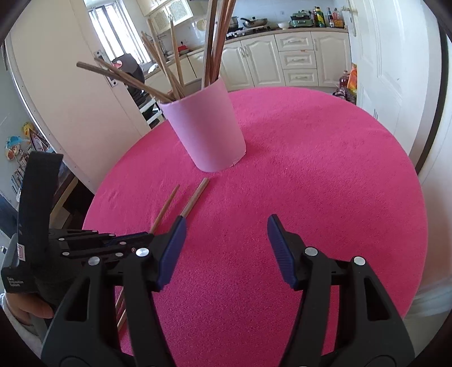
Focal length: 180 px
### Give me the width of the pale pink cylindrical holder, please.
Roughly 7.2 centimetres

### How much distance separates the camera from the pale pink cylindrical holder?
Roughly 17.8 centimetres

